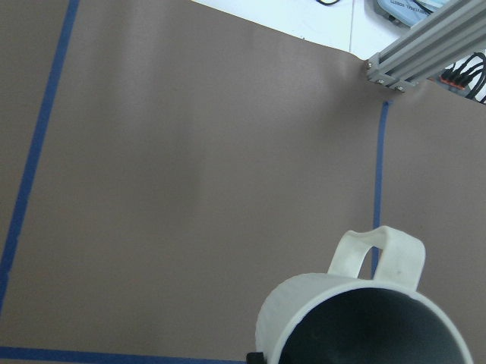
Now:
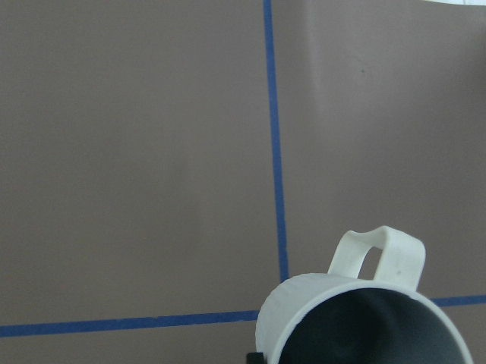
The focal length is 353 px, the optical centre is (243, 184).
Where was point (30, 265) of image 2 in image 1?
out of view
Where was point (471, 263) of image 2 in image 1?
[239, 323]
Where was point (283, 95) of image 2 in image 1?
[62, 96]
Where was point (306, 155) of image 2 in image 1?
[70, 169]
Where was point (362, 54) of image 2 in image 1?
[177, 72]
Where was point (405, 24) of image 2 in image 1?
[239, 51]
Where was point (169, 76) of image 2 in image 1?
out of view
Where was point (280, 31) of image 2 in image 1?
[82, 25]
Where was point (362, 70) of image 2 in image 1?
[171, 89]
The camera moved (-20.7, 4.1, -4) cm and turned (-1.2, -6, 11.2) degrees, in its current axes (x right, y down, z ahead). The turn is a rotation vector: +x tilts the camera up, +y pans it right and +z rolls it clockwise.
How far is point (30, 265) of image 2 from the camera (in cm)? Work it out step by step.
In image 1: out of view, so can't triangulate
Depth by eye ≈ 33.3 cm
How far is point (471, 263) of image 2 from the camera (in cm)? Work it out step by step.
In image 1: (239, 323)
Lens distortion: small
Corrected for the turn = (239, 323) rotated by (1.2, 6, -11.2) degrees = (302, 310)
Parallax in x = 302 - 471 = -169 px
Pixels from centre = 302 - 243 = 59 px
Depth = (focal length * move right - pixels from centre * move ahead) / parallax = (353 * (-20.7) - 59 * (-4)) / (-169) = (-7307.1 - (-236)) / (-169) = -7071.1 / (-169) = 41.8 cm
